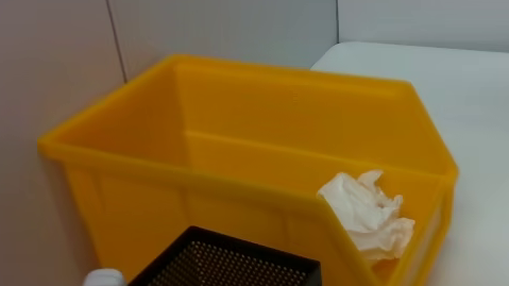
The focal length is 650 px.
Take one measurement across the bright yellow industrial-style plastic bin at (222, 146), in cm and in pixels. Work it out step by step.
Real size ~ 24.0 cm
Edges: (82, 113), (441, 243)
Apparent size = sqrt((441 - 82)**2 + (243 - 113)**2) = 382 px
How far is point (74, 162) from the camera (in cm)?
37.1
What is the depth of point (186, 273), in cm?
31.5
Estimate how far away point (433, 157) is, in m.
0.422
